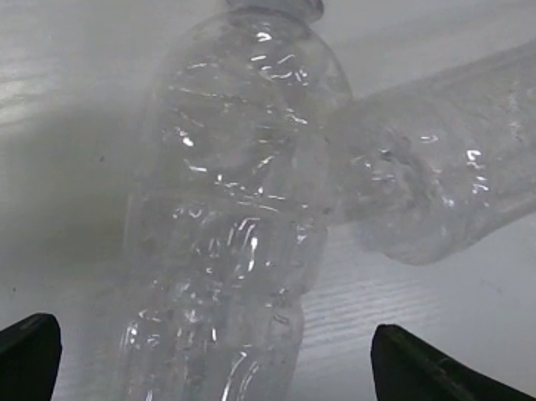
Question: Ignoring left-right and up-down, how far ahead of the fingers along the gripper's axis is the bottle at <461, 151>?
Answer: 8.3 centimetres

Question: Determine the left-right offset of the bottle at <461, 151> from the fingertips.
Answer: Right: 8.6 centimetres

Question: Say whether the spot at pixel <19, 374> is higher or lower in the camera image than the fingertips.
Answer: Lower

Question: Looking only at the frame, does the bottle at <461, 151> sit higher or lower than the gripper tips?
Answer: Higher

